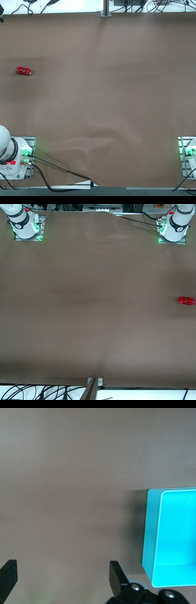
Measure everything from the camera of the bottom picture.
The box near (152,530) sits 0.427m from the gripper's fingertips.
